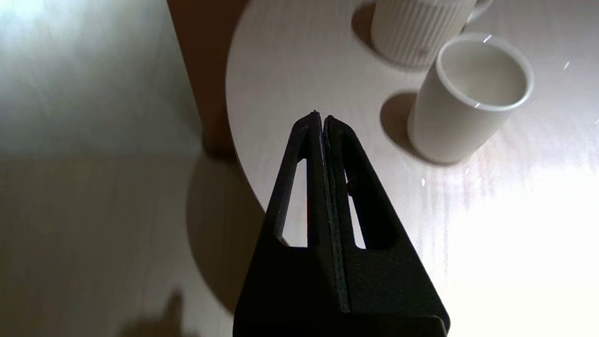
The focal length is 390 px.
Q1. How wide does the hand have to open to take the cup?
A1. Roughly 7.4 centimetres.

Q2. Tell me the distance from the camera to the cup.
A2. Roughly 29.5 centimetres.

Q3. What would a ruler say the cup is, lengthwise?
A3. Roughly 11.6 centimetres.

